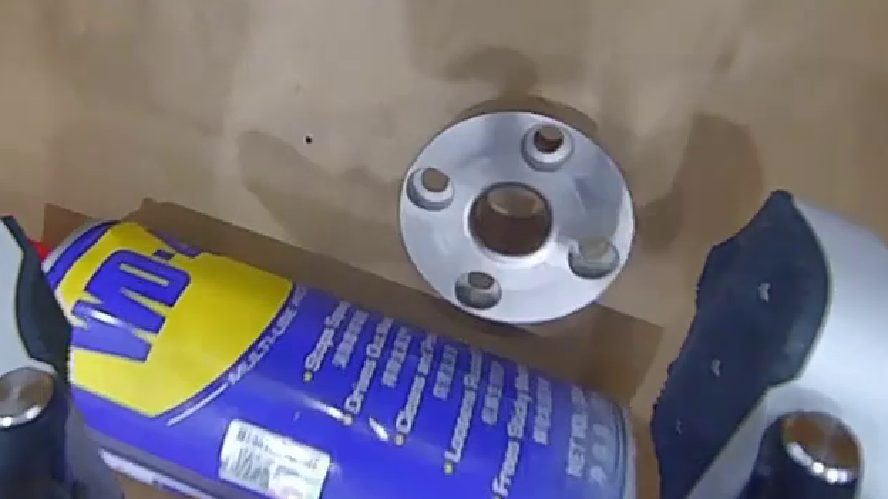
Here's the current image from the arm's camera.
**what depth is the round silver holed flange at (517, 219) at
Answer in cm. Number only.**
17.3

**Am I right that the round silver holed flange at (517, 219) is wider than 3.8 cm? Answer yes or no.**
yes

